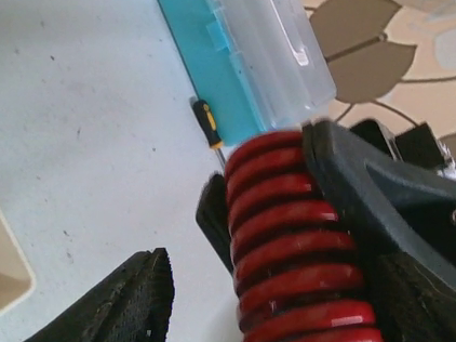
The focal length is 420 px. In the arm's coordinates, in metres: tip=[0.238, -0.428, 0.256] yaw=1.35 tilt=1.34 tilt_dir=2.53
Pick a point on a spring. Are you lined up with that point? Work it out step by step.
Spring: at (295, 263)
Spot straight below the gripper: (277, 275)
Offset right in the image ≈ -0.003 m
Offset up in the image ≈ 0.000 m
Image right, in the arm's axes = (cos(yaw), sin(yaw)) = (cos(1.35), sin(1.35)) = (0.219, 0.976)
Image up, in the arm's axes = (-sin(yaw), cos(yaw)) = (-0.976, 0.219)
Move = offset right × image right + offset up × image up = -0.003 × (0.219, 0.976) + 0.000 × (-0.976, 0.219) = (-0.001, -0.003) m
New position = tip + move = (0.238, -0.428) + (-0.001, -0.003) = (0.237, -0.431) m
Length of the move = √((-0.001)² + (-0.003)²) = 0.003 m
Lined up (within 0.02 m)? 0.003 < 0.02, so yes
